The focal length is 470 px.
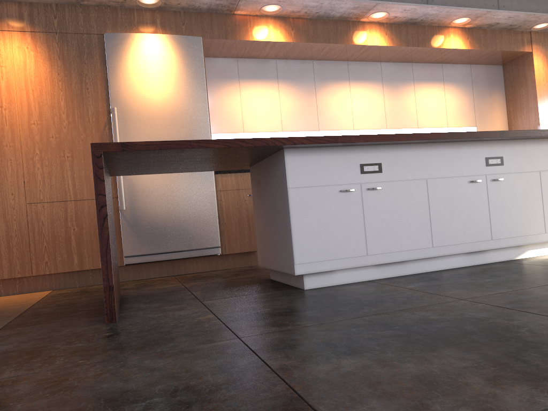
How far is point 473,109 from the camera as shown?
6757mm

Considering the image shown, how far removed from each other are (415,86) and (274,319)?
16.7 feet

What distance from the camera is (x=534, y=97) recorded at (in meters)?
6.47

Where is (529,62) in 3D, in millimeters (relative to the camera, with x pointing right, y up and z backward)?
(3226, 2105, -6499)

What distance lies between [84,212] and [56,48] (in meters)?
1.57

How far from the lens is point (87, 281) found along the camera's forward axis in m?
4.58

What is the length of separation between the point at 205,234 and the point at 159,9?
234cm

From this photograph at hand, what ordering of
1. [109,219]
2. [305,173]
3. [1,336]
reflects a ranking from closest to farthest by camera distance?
1. [1,336]
2. [109,219]
3. [305,173]

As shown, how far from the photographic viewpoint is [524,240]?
3595mm

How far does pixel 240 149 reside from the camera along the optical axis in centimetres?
285

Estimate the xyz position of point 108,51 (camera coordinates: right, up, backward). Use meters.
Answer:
(-1.81, 1.60, -4.63)

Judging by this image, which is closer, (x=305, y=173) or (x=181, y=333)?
(x=181, y=333)

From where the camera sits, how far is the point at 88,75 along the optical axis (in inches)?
181

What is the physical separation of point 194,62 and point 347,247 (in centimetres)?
288

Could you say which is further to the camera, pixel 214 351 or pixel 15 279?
pixel 15 279

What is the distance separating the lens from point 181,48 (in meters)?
4.83

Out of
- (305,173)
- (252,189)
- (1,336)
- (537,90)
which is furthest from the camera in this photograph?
(537,90)

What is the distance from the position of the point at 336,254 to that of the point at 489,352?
5.50 feet

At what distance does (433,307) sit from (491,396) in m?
1.06

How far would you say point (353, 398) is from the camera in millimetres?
1181

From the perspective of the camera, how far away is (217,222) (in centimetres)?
491

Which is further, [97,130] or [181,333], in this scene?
[97,130]

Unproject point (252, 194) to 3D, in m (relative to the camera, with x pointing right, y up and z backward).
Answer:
(-0.33, 0.17, -3.82)
